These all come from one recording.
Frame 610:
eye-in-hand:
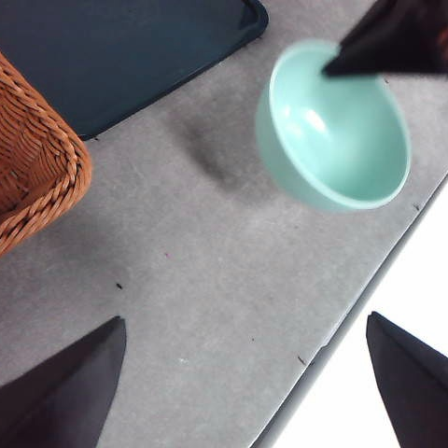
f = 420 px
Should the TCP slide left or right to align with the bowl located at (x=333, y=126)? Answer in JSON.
{"result": "right"}
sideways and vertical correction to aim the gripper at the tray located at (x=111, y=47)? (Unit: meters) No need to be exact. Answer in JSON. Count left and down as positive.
{"left_m": 0.12, "down_m": -0.09}
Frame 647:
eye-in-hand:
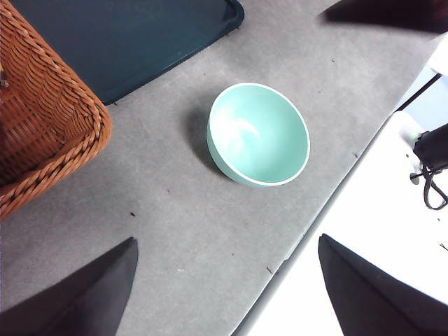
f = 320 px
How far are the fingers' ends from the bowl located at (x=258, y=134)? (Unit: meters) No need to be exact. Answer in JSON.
{"result_m": 0.29}
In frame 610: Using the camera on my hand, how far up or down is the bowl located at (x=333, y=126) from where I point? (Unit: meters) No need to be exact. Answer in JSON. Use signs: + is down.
{"down_m": -0.02}
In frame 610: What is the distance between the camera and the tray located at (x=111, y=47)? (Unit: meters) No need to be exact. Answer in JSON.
{"result_m": 0.37}
